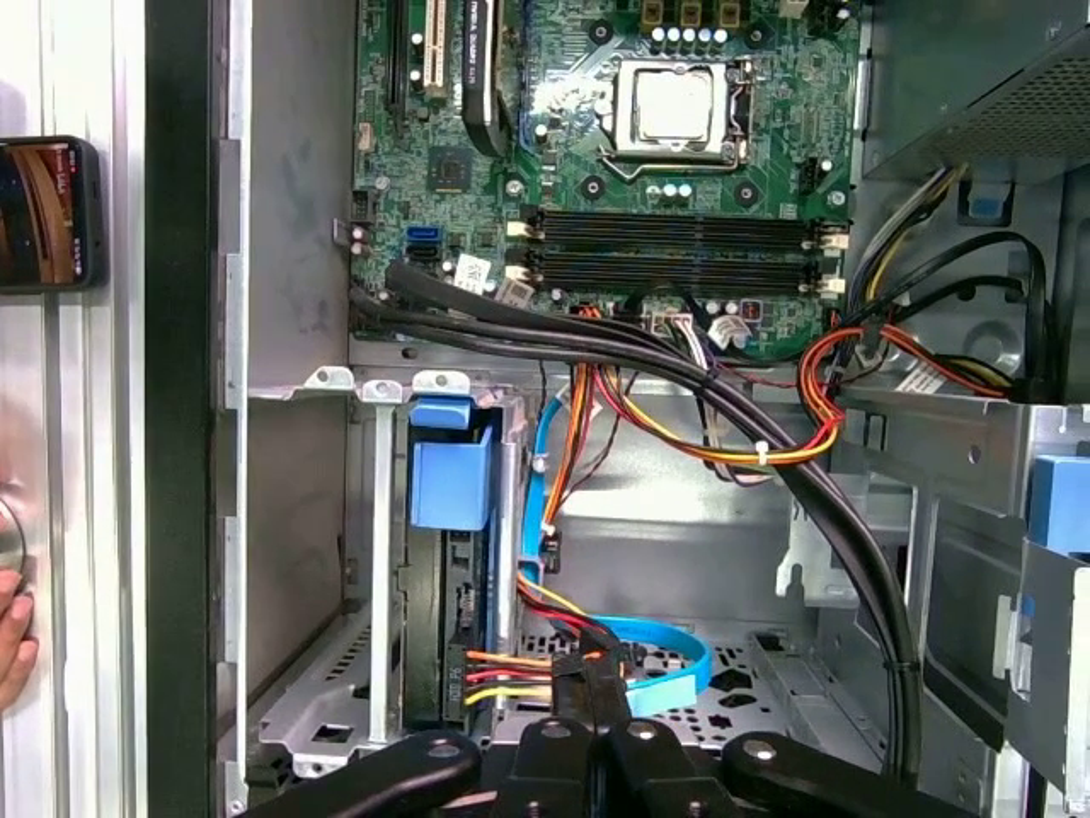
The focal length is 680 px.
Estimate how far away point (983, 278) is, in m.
0.333
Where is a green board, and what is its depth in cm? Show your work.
Position in the image: (557, 75)
Endpoints: (356, 144), (850, 144)
Size in the image = 850 - 356 = 494 px
Actual size ≈ 24.2 cm
Distance from the camera = focal length · actual size / size in the image = 680 · 24.2 / 494 = 33.3 cm
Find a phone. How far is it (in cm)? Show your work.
Position in the image: (51, 191)
Endpoints: (53, 137), (53, 290)
Size in the image = 290 - 137 = 153 px
Actual size ≈ 7.9 cm
Distance from the camera = focal length · actual size / size in the image = 680 · 7.9 / 153 = 35.1 cm
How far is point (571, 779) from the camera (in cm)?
9.5
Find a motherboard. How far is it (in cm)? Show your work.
Position in the image: (637, 161)
Endpoints: (355, 164), (849, 181)
Size in the image = √((849 - 355)² + (181 - 164)²) = 494 px
Actual size ≈ 24.4 cm
Distance from the camera = focal length · actual size / size in the image = 680 · 24.4 / 494 = 33.6 cm
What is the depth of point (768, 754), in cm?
10.3
